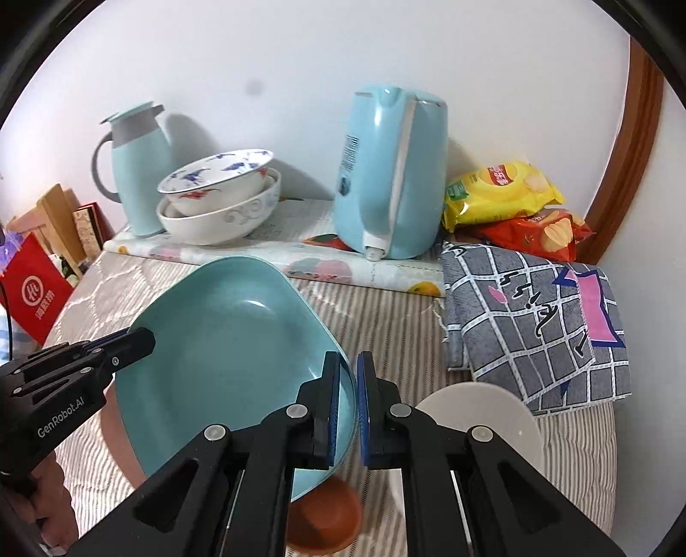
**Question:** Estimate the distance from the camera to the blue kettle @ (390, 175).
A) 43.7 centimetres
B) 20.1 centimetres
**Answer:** B) 20.1 centimetres

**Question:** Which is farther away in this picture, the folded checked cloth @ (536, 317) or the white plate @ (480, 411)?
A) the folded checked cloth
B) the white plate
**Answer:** A) the folded checked cloth

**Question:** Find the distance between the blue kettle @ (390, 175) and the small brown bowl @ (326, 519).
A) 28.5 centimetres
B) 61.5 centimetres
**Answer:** A) 28.5 centimetres

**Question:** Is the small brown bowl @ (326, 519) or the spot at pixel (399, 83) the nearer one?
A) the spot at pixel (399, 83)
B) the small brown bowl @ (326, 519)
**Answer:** B) the small brown bowl @ (326, 519)

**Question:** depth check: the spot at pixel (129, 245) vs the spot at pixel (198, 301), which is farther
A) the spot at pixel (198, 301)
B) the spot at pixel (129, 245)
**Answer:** B) the spot at pixel (129, 245)

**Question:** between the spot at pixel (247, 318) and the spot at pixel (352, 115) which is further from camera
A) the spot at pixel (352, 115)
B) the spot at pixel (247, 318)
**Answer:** A) the spot at pixel (352, 115)

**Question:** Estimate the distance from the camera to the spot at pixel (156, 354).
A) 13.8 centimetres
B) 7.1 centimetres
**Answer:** A) 13.8 centimetres

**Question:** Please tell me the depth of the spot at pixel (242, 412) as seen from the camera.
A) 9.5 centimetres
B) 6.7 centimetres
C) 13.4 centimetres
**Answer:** C) 13.4 centimetres

